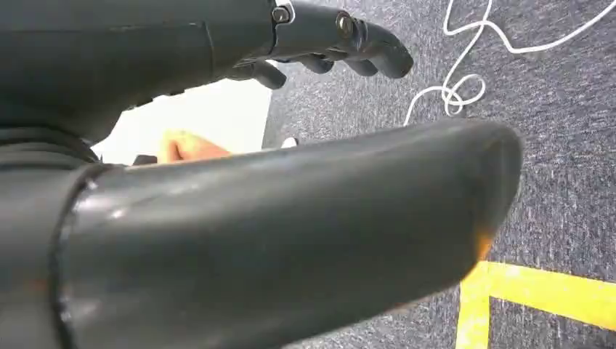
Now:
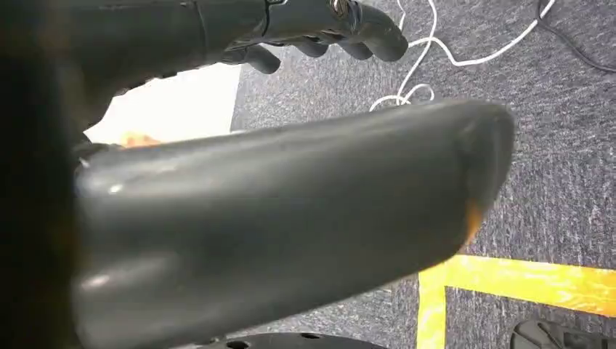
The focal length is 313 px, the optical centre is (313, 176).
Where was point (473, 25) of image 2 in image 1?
[536, 6]
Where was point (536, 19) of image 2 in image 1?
out of view
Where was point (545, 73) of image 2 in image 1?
out of view
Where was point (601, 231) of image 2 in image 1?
out of view
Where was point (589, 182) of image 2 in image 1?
out of view
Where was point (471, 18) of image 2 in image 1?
out of view
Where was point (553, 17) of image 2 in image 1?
out of view
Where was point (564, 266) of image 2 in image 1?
out of view
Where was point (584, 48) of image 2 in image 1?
out of view
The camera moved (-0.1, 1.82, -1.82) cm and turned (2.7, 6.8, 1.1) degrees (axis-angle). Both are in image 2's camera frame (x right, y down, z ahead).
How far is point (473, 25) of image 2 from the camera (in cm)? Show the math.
In image 1: (536, 6)
Lens distortion: small
Corrected for the turn = (536, 6) rotated by (-2.7, -6.8, -1.1) degrees = (477, 32)
Shift in y = 32 - 25 = 7 px, too small to triangulate
Depth ~ 51.4 cm
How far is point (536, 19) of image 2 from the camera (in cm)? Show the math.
In image 1: out of view, so can't triangulate
Depth ~ 44.0 cm
